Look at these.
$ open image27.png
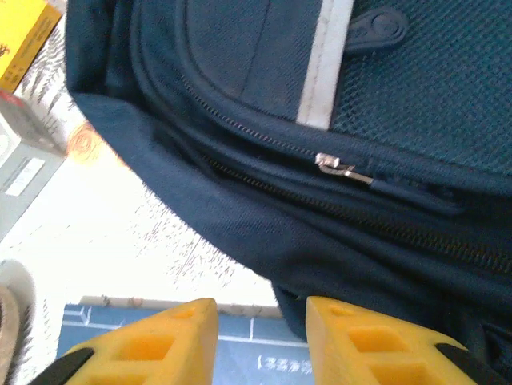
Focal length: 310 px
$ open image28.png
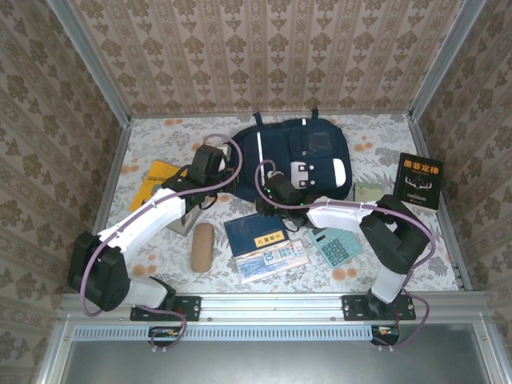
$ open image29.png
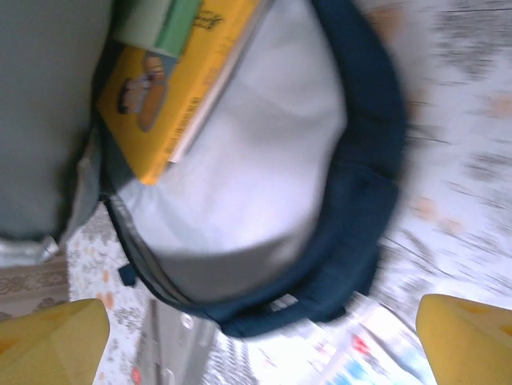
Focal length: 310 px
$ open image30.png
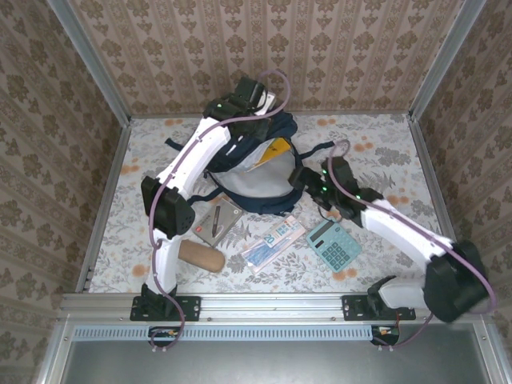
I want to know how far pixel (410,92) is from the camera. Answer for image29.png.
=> 0.202 meters
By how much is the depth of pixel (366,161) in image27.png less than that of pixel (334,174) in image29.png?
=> 0.079 meters
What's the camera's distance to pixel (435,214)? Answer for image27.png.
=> 0.093 meters
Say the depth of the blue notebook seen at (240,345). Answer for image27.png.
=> 0.140 meters
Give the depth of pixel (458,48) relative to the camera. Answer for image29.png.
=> 0.185 meters
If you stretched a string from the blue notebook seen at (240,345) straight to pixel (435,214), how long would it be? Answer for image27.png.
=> 0.099 meters
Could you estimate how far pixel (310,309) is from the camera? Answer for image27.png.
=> 0.085 meters
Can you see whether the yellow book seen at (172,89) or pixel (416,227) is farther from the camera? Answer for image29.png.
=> the yellow book seen at (172,89)
